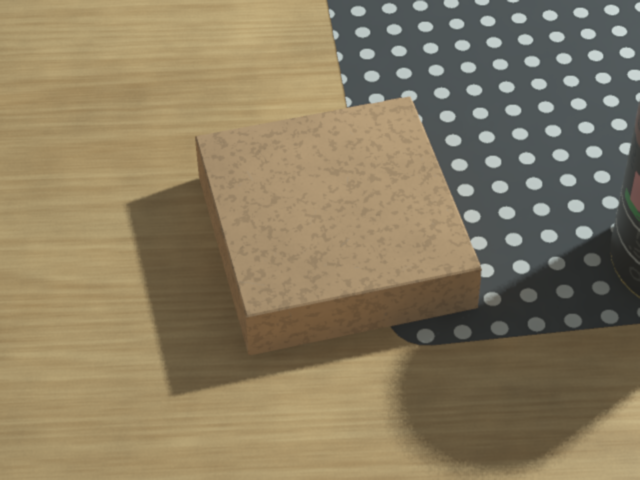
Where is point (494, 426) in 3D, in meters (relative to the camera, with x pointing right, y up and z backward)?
(0.078, -0.083, -0.707)

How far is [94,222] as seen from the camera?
78.6cm

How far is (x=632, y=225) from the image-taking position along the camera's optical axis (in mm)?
725

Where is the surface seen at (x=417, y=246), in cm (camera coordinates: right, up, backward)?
(4.5, -0.3, -73.4)

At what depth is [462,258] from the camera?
0.730 metres

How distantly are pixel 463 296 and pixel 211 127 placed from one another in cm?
17.4

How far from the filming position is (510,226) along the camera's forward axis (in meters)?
0.782

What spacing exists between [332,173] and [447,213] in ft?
0.196

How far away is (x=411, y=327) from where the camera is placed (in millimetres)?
742

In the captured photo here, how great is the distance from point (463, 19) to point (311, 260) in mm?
216

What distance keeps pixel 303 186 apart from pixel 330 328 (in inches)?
2.87

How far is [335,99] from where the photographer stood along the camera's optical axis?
33.10 inches

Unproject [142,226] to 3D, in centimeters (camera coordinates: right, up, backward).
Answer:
(-8.7, 0.7, -78.5)

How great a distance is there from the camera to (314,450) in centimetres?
70.0

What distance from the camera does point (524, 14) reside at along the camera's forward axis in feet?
2.894

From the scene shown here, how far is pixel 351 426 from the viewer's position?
708mm

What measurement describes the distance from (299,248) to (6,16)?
0.845 feet

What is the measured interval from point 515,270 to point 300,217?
0.353ft
